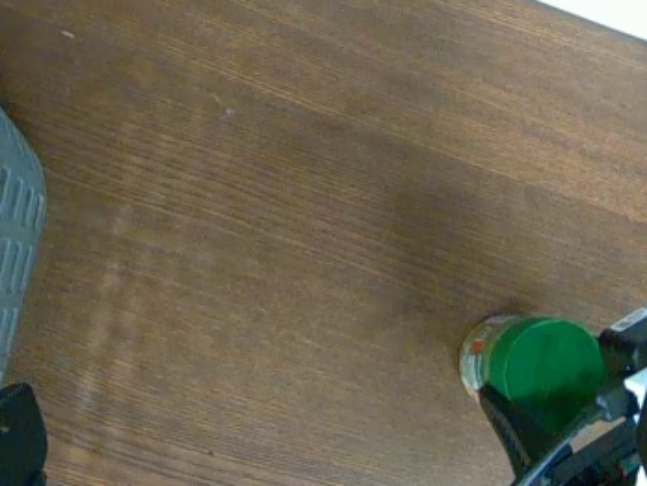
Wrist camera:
What side-to-side motion aligns the claw with the green-lidded container near (532, 356)? Give it in cm.
Answer:
right by 10.8 cm
